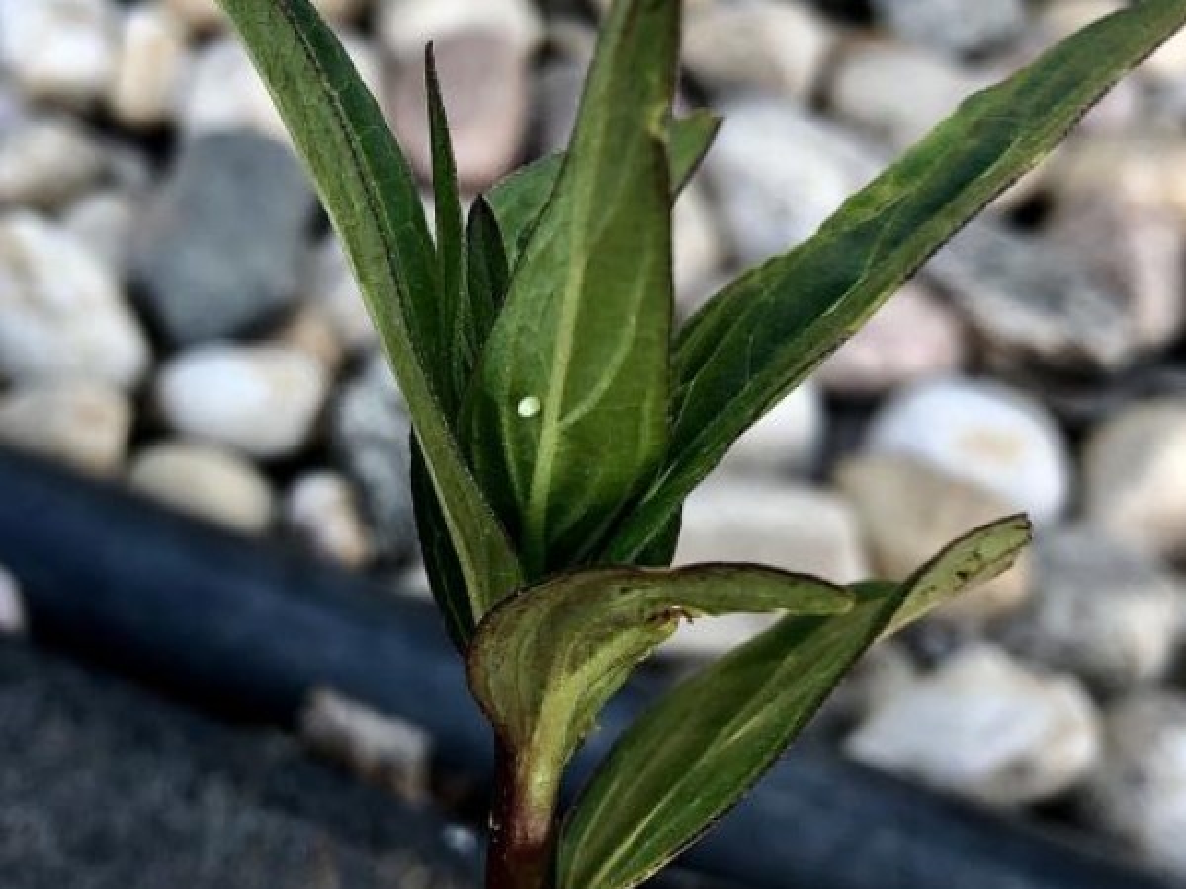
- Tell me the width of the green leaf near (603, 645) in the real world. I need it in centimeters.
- 0.7 cm
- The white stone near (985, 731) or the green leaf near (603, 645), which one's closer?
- the green leaf
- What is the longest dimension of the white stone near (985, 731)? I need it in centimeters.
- 2.6 cm
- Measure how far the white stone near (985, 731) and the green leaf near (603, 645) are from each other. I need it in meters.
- 0.159 m
